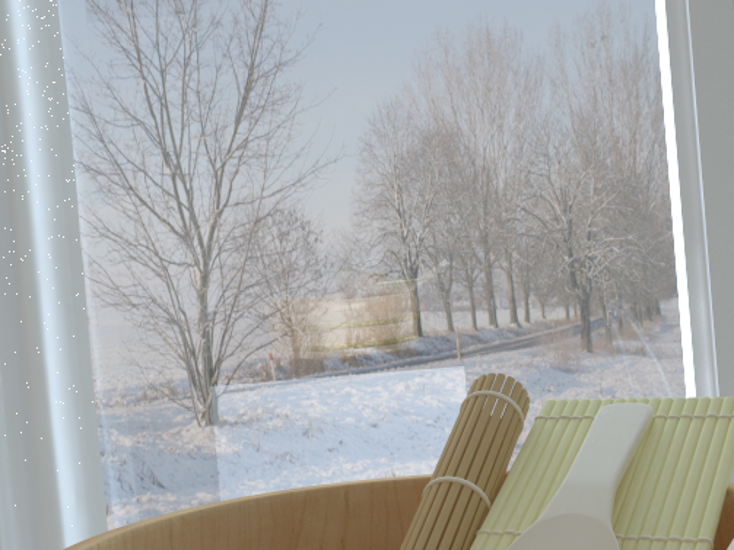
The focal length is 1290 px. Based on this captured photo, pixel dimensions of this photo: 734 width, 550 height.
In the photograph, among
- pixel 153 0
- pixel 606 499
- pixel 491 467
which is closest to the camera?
pixel 606 499

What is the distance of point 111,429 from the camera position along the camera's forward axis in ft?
6.30

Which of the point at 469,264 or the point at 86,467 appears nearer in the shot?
the point at 86,467

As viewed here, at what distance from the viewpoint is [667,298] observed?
1.95m

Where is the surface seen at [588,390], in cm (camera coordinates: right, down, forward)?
(33, 17, 194)

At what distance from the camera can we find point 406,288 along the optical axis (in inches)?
76.1

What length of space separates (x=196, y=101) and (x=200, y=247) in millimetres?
218

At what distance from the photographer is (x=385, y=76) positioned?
1.92 metres

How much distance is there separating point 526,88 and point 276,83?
369mm

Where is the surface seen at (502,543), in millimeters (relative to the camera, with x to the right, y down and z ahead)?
(67, 134, 651)

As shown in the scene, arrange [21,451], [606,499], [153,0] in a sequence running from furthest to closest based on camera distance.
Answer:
[153,0], [21,451], [606,499]

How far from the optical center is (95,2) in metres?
1.90

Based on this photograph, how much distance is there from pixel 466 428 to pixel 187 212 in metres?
1.25

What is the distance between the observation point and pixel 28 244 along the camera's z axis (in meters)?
1.74

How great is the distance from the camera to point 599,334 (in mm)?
1944

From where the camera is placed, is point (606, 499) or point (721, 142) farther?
point (721, 142)

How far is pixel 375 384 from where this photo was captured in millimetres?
1933

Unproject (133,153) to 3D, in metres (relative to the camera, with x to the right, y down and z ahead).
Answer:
(-0.35, -0.18, 1.91)

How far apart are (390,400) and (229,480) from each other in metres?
0.27

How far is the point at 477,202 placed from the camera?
6.34 feet

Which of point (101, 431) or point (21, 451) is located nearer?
point (21, 451)

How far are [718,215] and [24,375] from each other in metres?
1.02

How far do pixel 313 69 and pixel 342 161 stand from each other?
14 centimetres
